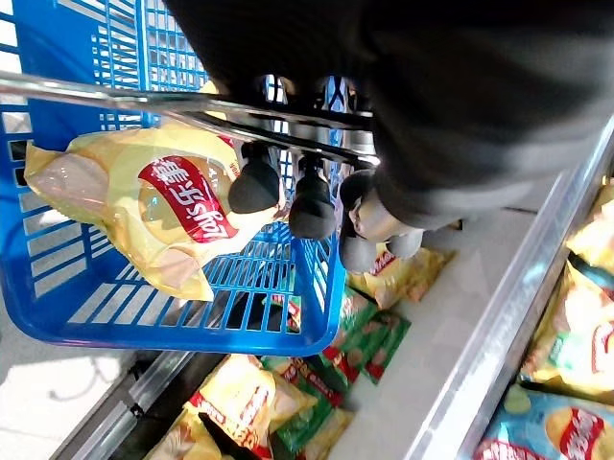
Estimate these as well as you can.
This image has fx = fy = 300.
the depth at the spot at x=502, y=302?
0.374 metres

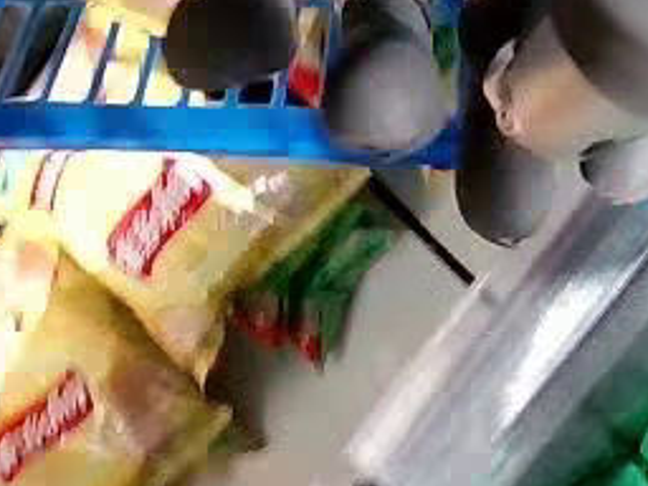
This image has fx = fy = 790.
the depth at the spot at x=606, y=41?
0.069 metres

